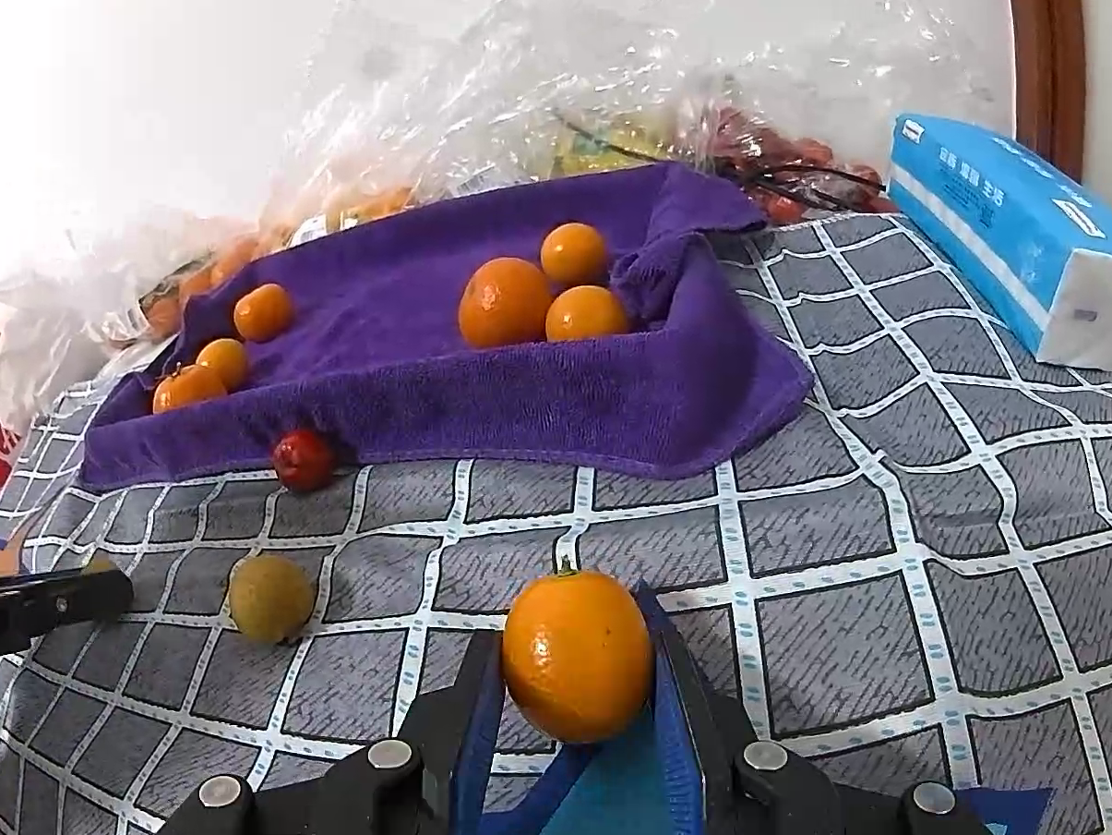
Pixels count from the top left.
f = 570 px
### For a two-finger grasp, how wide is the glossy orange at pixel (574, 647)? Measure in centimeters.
Around 2.9 centimeters across.

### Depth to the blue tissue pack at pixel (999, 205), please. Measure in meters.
Around 0.161 meters.

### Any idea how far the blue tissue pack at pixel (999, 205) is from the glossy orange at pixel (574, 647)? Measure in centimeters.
23.6 centimeters or so.

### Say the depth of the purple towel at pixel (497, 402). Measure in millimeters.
180 millimeters.

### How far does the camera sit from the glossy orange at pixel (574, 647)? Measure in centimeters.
I'd say 10.3 centimeters.

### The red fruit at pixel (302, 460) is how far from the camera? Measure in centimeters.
Estimated at 19.4 centimeters.

